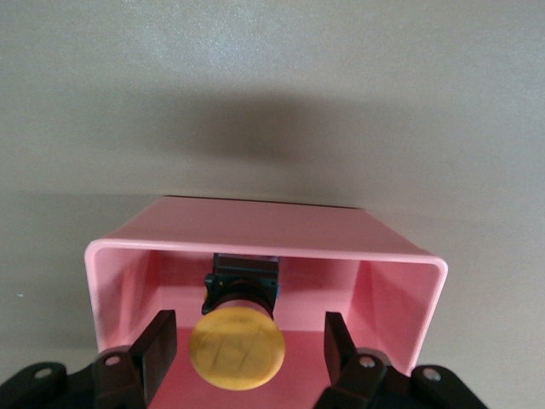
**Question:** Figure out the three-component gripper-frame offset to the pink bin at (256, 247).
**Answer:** 0.4 centimetres to the right, 4.8 centimetres up and 3.2 centimetres back

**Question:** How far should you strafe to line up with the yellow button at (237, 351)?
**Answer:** 0.4 centimetres to the left

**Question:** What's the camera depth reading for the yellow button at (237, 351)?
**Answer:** 12.7 centimetres

